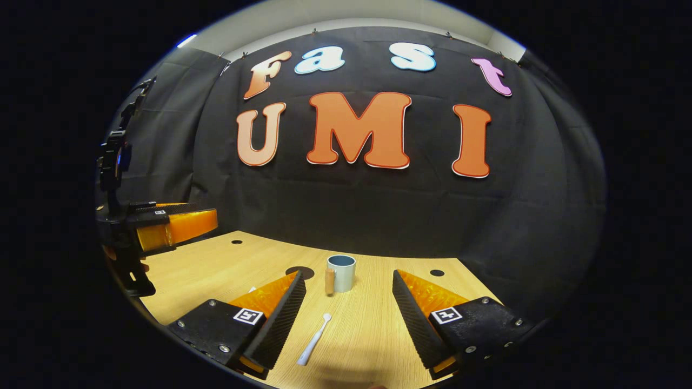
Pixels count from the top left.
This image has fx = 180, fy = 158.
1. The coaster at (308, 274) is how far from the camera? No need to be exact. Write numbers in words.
forty-six centimetres
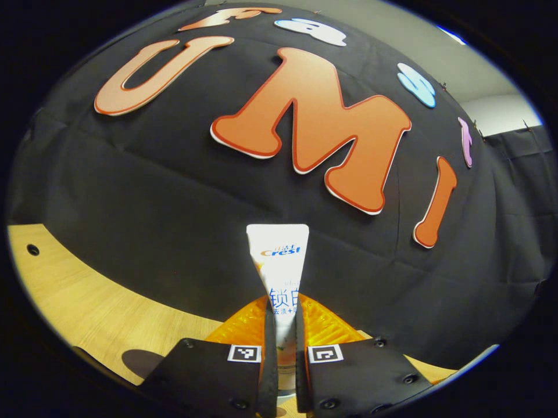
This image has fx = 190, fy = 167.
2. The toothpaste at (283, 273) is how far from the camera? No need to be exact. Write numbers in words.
twelve centimetres
